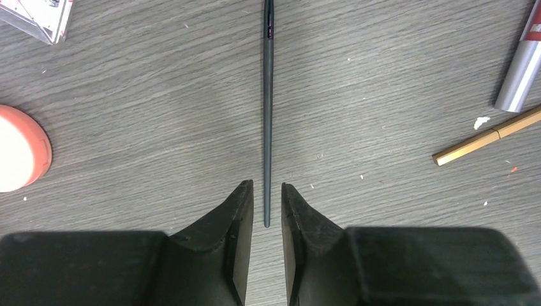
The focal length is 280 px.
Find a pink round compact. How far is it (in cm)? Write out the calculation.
Location: (25, 143)
Endpoints: (26, 114), (26, 185)
Size in the image = 185 - 114 = 71 px
Actual size ≈ 4.5 cm
Distance from the camera = focal length * actual size / size in the image = 280 * 4.5 / 71 = 17.7 cm
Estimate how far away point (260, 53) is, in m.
0.163
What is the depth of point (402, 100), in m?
0.172
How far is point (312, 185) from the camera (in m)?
0.192
